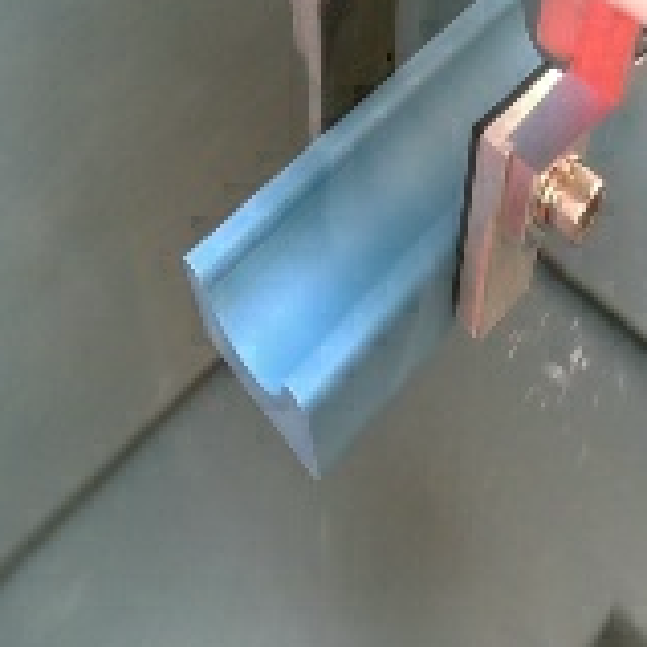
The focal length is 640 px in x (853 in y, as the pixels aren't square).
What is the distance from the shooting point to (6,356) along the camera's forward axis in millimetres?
294

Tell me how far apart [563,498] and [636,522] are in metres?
0.04

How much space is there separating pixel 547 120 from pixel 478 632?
213mm

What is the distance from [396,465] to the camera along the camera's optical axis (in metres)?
0.32

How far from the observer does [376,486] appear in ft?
1.02

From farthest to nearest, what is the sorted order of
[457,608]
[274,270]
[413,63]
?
[457,608] → [413,63] → [274,270]

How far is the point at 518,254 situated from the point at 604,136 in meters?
0.25

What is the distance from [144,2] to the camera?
0.31 m

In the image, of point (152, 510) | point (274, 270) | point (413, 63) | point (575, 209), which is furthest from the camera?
point (152, 510)

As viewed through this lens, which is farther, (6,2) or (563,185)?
(6,2)

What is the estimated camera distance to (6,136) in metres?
0.29

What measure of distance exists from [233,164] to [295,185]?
8.21 inches

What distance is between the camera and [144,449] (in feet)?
1.07

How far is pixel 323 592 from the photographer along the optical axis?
29.0cm

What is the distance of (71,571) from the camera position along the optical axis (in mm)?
301

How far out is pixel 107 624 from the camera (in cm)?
29.0

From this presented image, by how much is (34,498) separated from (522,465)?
0.23m

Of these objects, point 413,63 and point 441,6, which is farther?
point 441,6

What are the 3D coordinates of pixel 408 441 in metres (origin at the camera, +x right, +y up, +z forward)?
(0.044, -0.045, 0.322)

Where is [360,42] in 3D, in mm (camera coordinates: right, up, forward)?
(9, 48, 146)

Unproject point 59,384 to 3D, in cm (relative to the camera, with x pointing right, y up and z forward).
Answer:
(-12.2, -2.1, 30.5)

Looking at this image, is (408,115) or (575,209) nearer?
(575,209)

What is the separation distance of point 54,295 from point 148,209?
0.172 feet
